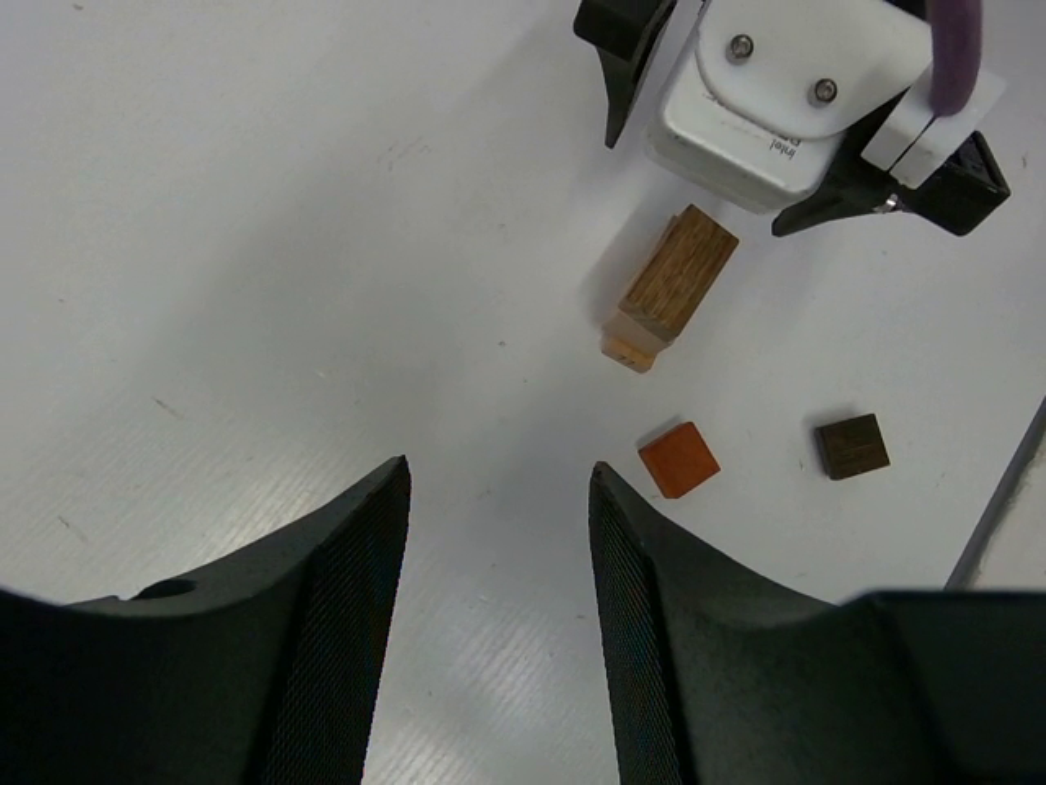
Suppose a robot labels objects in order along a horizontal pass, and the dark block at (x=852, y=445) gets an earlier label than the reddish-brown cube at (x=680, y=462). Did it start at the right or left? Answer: Right
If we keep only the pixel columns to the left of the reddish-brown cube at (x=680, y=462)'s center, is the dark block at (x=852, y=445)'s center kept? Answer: No
